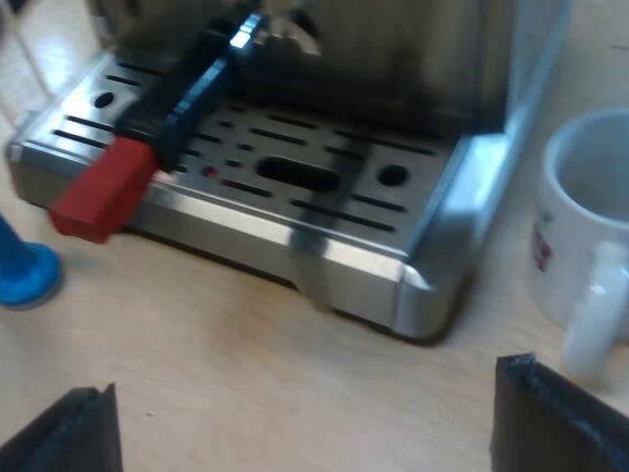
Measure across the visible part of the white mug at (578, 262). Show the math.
Real size ≈ 13.2 cm
Opposite edges: (578, 119), (578, 377)
Apparent size = 377 − 119 = 258 px
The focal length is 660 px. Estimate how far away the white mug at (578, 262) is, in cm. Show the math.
Distance = focal length × real size ÷ apparent size = 660 × 13.2 ÷ 258 = 33.8 cm
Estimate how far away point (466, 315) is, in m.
0.397
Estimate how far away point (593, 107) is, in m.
0.489
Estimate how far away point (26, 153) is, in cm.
46.2
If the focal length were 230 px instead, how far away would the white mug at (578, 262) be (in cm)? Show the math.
Distance = focal length × real size ÷ apparent size = 230 × 13.2 ÷ 258 = 11.8 cm
